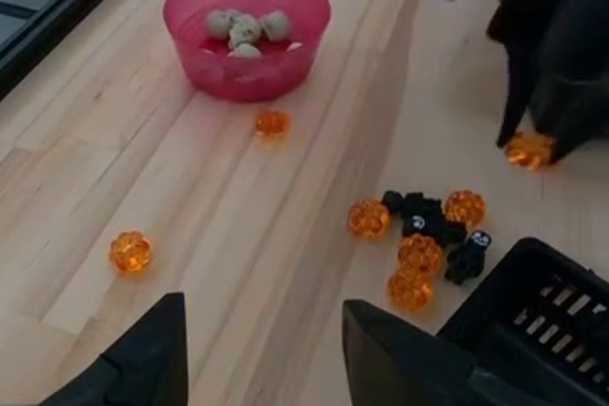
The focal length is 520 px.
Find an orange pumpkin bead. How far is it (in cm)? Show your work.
Position in the image: (463, 206)
Endpoints: (448, 200), (484, 216)
Size in the image = sqrt((484 - 448)**2 + (216 - 200)**2) = 39 px
Physical size ~ 2.3 cm
Depth = focal length * physical size / size in the image = 520 * 2.3 / 39 = 30.7 cm
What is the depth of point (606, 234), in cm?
29.9
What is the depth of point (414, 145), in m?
0.343
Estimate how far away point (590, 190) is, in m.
0.319
